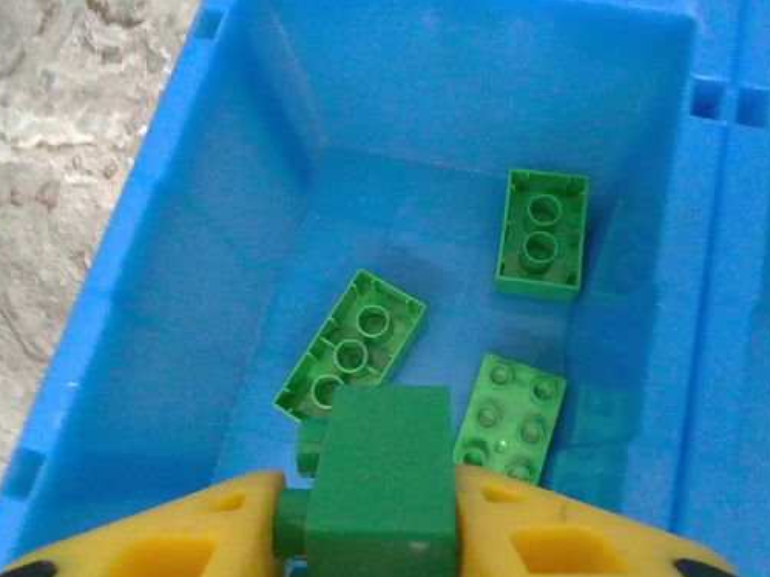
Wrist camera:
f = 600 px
Q1. gripper needs to avoid the small green plastic brick at column 539, row 259 — move left or right?
A1. left

Q2. Direction check: does moving the blue bin at column 358, row 91 to the small green plastic brick at column 539, row 259 mean going left or right in the image?
A2. right

